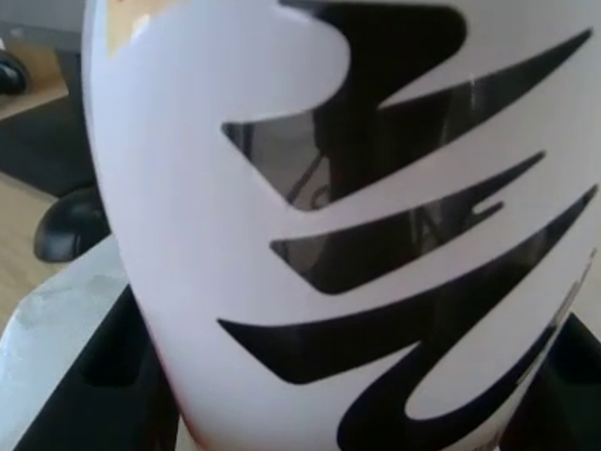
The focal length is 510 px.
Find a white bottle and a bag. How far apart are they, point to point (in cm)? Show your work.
White bottle: at (372, 205), depth ≈ 5.4 cm
Bag: at (44, 331), depth ≈ 18.2 cm
Gap across the image ≈ 10.2 cm
Depth gap = 18.2 - 5.4 = 12.8 cm
Distance = sqrt(gap across the image^2 + depth gap^2) = sqrt(10.2^2 + 12.8^2) = 16.4 cm
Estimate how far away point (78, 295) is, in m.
0.196
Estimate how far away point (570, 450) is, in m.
0.071
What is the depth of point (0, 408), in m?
0.164
